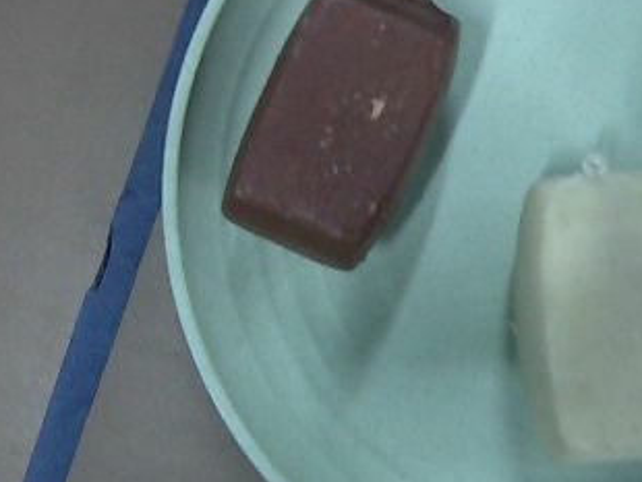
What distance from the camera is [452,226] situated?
0.24 metres

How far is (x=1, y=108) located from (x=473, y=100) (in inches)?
4.65

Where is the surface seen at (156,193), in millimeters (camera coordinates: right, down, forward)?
(-41, -12, 250)

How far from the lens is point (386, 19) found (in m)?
0.20

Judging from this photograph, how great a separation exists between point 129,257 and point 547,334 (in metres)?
0.11

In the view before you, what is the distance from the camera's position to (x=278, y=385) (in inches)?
9.26

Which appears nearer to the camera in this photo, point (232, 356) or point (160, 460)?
point (232, 356)

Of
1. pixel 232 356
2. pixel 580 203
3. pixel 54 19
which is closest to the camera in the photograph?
pixel 580 203

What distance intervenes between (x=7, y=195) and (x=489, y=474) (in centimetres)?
14.0

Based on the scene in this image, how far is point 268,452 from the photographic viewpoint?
22.5 centimetres

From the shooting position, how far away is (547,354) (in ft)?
0.65

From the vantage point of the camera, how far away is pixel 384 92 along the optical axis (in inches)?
7.89

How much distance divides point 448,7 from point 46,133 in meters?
0.11

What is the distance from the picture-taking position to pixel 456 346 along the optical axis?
9.49 inches

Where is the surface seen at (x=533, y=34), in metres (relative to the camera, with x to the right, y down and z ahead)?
(0.053, -0.052, 0.236)

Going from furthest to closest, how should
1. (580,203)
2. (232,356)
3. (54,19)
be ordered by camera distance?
(54,19) > (232,356) > (580,203)

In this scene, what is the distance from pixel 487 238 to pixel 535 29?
0.06 meters

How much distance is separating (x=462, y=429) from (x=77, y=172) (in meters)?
0.12

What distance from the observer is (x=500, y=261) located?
239mm

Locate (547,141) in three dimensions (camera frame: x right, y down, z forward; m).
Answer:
(0.057, -0.025, 0.237)

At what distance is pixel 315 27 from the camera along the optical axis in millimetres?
201

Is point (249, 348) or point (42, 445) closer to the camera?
point (249, 348)

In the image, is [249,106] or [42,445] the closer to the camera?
[249,106]
